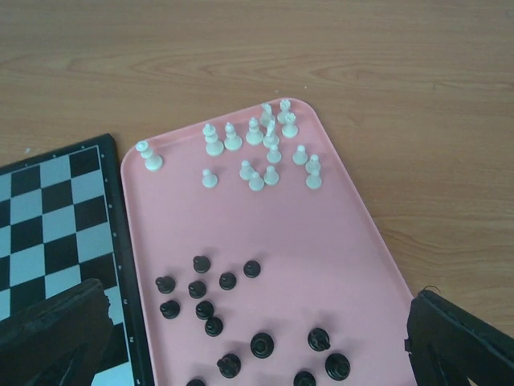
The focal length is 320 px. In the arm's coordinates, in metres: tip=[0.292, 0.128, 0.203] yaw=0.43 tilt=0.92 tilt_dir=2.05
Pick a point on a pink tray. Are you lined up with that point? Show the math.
Pink tray: at (345, 233)
Where the gripper would land if lowered vertically: (276, 334)
Offset right in the image ≈ 0.067 m
Offset up in the image ≈ 0.089 m
Image right, in the arm's axes = (cos(yaw), sin(yaw)) = (cos(0.43), sin(0.43)) = (0.909, 0.417)
Image up, in the arm's axes = (-sin(yaw), cos(yaw)) = (-0.417, 0.909)
Move = offset right * image right + offset up * image up = 0.067 * (0.909, 0.417) + 0.089 * (-0.417, 0.909) = (0.024, 0.109) m
Goal = tip + move = (0.292, 0.128) + (0.024, 0.109) = (0.316, 0.237) m
Length of the move = sqrt(0.024^2 + 0.109^2) = 0.112 m
Lined up (within 0.02 m)? 0.112 >= 0.02, so no
